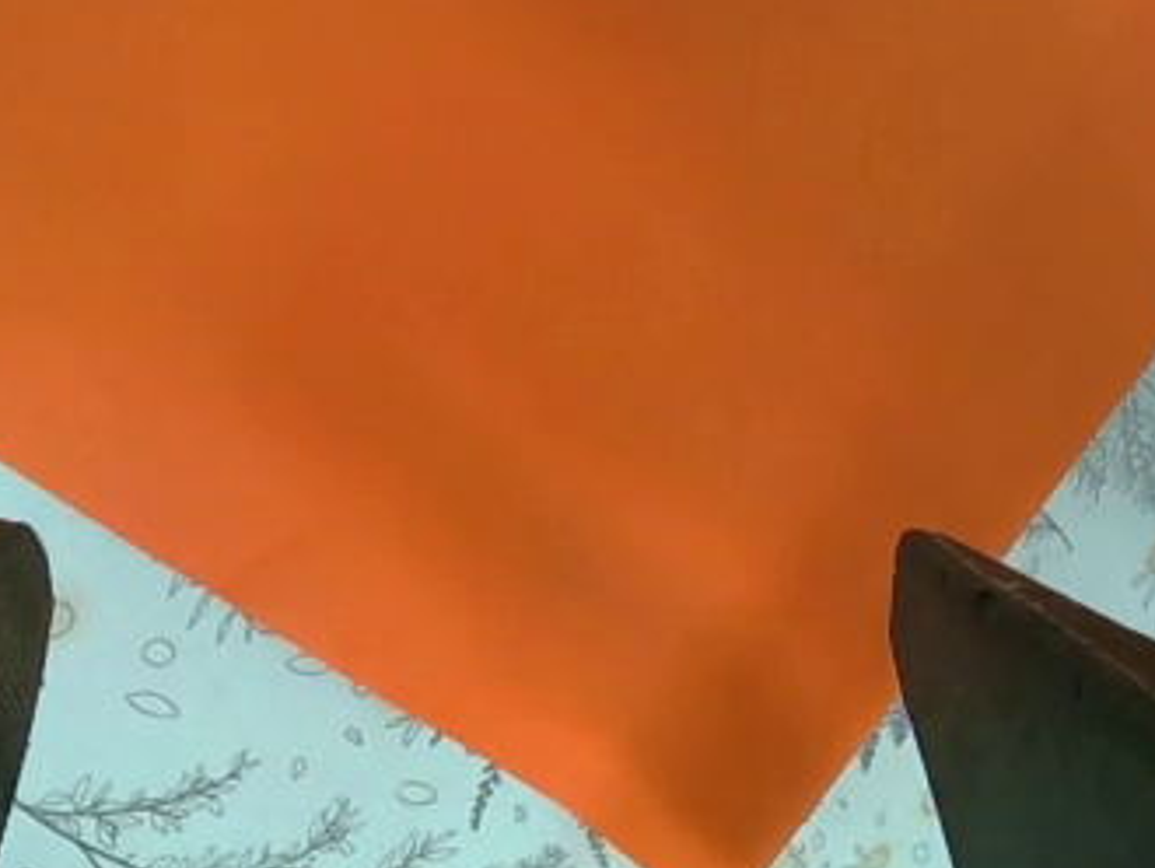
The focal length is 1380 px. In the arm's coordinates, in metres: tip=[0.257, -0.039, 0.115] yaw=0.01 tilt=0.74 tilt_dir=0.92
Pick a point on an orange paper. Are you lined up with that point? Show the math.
Orange paper: pixel (547, 89)
Spot straight below the gripper: (176, 329)
Offset right in the image ≈ 0.072 m
Offset up in the image ≈ 0.037 m
Image right, in the arm's axes = (cos(yaw), sin(yaw)) = (cos(0.01), sin(0.01)) = (1.000, 0.010)
Image up, in the arm's axes = (-sin(yaw), cos(yaw)) = (-0.010, 1.000)
Move = offset right · image right + offset up · image up = 0.072 · (1.000, 0.010) + 0.037 · (-0.010, 1.000) = (0.072, 0.038) m
New position = tip + move = (0.257, -0.039) + (0.072, 0.038) = (0.329, -0.001) m
Length of the move = √(0.072² + 0.038²) = 0.081 m
Lined up (within 0.02 m)? 0.081 ≥ 0.02, so no
